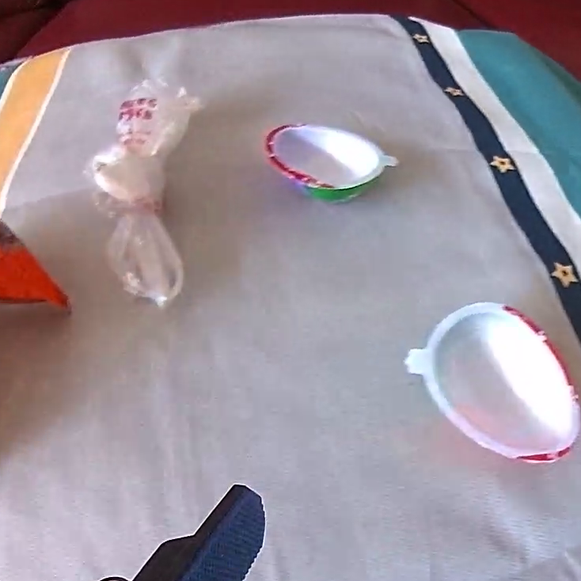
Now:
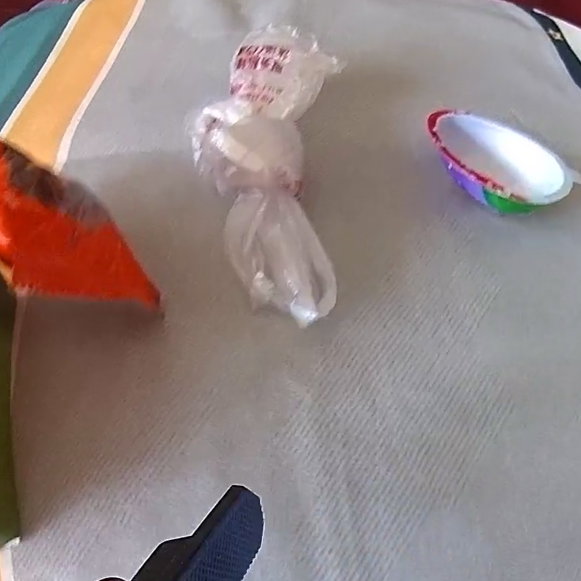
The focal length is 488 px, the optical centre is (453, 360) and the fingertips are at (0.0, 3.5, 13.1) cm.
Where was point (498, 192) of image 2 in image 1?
[312, 185]
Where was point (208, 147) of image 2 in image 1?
[97, 186]
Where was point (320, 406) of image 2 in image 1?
[173, 366]
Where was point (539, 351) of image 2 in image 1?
[352, 311]
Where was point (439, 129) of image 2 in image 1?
[275, 142]
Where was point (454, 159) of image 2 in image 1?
[280, 164]
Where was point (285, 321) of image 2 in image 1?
[151, 307]
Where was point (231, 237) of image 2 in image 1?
[111, 250]
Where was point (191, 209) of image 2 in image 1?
[92, 233]
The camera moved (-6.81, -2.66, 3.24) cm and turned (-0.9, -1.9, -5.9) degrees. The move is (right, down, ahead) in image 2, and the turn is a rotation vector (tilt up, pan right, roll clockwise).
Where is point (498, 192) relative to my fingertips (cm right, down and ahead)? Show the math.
Same point in image 1: (312, 185)
Lens distortion: too large to triangulate
Depth by eye ≈ 18.4 cm
Right of the camera ≈ 1.8 cm
Down from the camera ≈ -6.6 cm
From the fingertips = (right, down, depth) - fingertips = (1.8, -6.6, 18.4) - (0.0, 3.5, 13.1) = (1.8, -10.1, 5.3) cm
Between the fingers? no
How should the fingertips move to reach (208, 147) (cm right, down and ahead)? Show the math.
Same point in image 1: (97, 186)
Lens distortion: too large to triangulate
Depth by eye ≈ 15.0 cm
Right of the camera ≈ -9.0 cm
Down from the camera ≈ -7.8 cm
From the fingertips = (right, down, depth) - fingertips = (-9.0, -7.8, 15.0) - (0.0, 3.5, 13.1) = (-9.0, -11.3, 1.9) cm
Between the fingers? no
